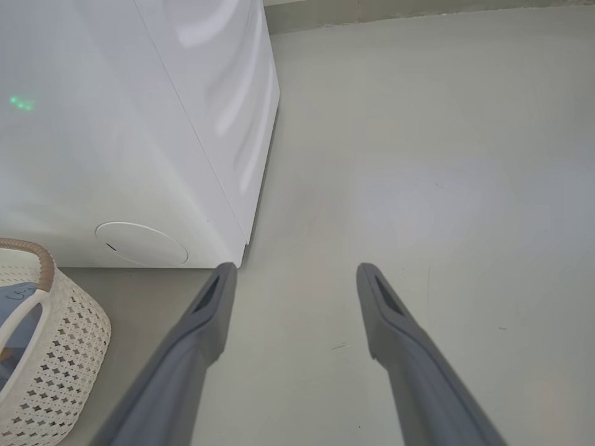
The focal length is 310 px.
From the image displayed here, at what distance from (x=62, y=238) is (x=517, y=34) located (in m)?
0.961

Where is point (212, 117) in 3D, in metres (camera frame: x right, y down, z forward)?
(-0.086, -0.107, 0.306)

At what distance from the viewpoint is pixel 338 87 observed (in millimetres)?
654

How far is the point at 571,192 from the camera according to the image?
0.415m

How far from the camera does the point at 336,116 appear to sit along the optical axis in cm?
59.4

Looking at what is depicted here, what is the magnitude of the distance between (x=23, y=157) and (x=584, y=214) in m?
0.617

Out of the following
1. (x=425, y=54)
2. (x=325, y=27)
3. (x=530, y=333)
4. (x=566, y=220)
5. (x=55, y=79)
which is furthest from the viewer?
(x=325, y=27)

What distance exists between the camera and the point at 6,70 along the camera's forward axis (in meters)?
0.178

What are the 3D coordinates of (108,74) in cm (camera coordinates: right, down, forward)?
(-11.4, -8.9, 17.7)

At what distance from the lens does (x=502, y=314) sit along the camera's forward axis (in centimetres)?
33.6

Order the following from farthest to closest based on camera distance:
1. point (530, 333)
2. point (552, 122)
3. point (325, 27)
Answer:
point (325, 27) > point (552, 122) > point (530, 333)

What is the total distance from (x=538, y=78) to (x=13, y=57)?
0.762m

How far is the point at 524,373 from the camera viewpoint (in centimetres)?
29.9

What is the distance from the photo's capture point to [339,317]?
358mm

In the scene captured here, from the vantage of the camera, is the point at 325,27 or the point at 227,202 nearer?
the point at 227,202

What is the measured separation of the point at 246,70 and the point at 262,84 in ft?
0.258

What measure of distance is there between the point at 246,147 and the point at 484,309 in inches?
13.54

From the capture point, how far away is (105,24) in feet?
0.549

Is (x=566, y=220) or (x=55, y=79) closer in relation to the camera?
(x=55, y=79)

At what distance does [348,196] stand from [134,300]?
33.7 cm

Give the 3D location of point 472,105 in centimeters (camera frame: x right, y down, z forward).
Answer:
(31.3, -21.0, 55.4)

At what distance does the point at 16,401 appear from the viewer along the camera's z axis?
0.247 meters

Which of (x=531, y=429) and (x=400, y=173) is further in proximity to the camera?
(x=400, y=173)
